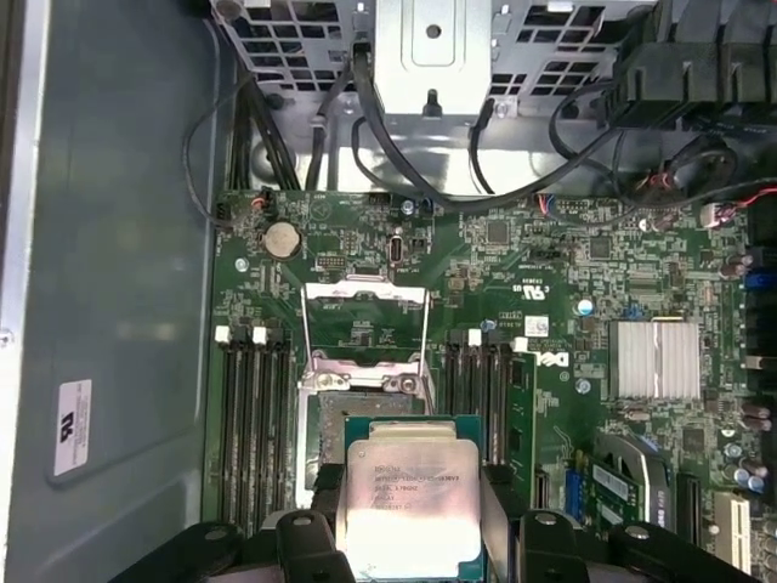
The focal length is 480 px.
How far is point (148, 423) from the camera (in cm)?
21.4
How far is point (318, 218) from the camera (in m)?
0.278
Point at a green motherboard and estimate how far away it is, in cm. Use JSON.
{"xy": [529, 292], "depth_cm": 27.2}
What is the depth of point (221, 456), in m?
0.266
